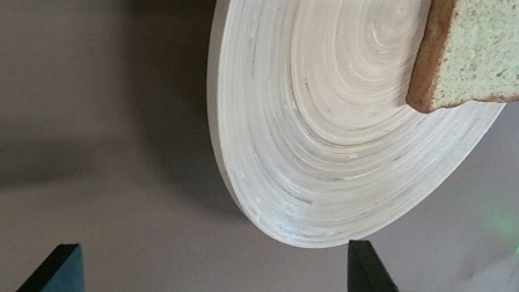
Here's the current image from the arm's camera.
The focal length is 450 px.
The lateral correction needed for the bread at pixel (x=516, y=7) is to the right.
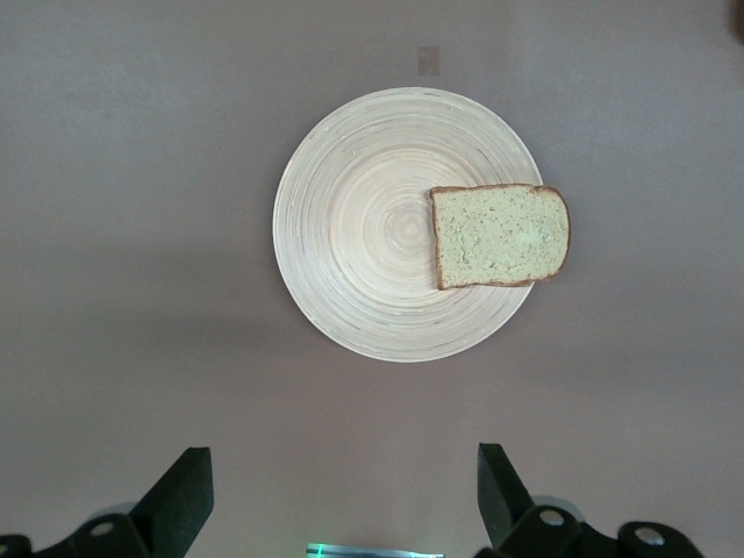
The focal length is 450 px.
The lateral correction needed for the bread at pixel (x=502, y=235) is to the right.
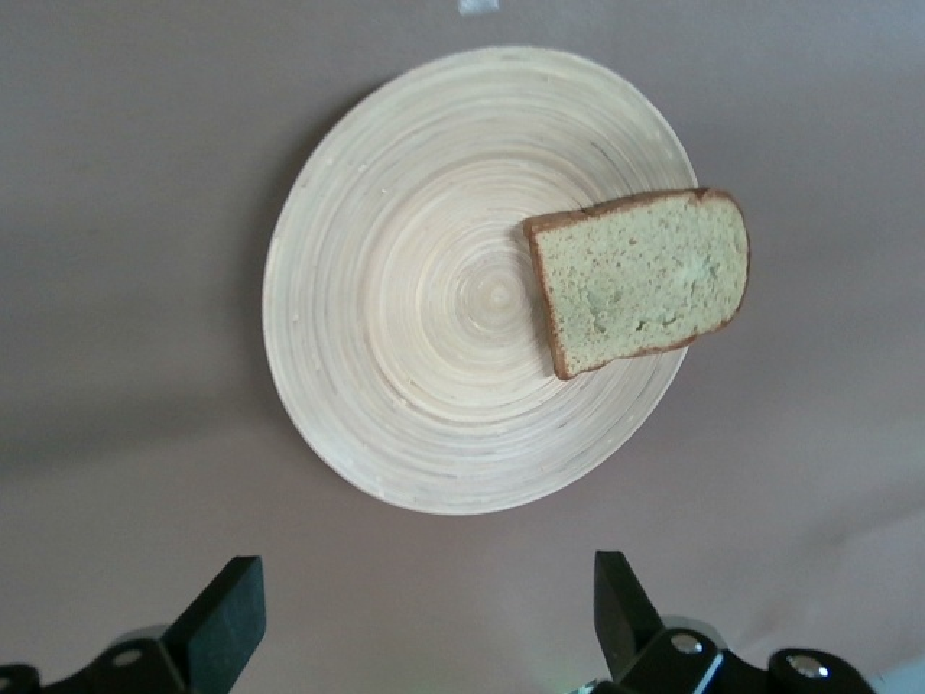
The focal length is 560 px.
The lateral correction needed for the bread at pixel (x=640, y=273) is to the right.
